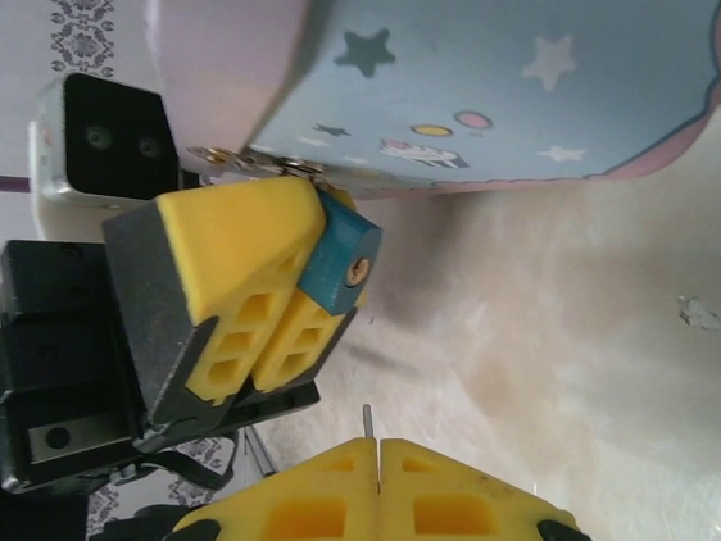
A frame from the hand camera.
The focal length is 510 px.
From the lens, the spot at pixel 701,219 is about 10cm away.
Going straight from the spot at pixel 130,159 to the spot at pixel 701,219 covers 17cm.
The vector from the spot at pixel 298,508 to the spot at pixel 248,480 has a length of 59cm.
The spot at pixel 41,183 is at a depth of 18cm.
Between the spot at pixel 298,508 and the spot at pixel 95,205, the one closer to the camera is the spot at pixel 298,508.
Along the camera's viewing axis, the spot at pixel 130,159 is 18cm out.
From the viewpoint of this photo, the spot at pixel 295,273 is 13cm away.
